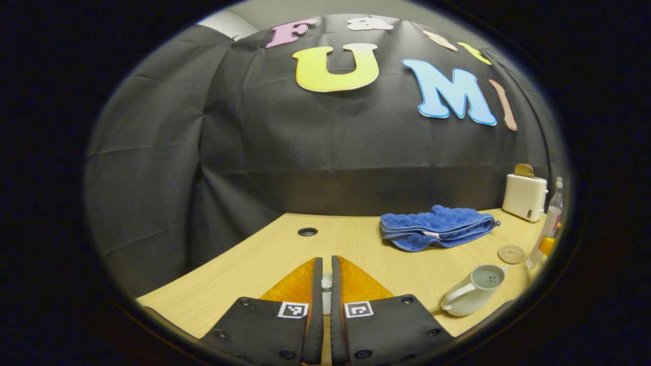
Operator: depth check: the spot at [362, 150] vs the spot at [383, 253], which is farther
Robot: spot at [362, 150]
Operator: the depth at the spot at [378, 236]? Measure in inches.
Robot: 16.6
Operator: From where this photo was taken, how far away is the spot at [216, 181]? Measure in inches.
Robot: 24.7
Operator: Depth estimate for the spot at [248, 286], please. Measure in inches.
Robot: 8.1
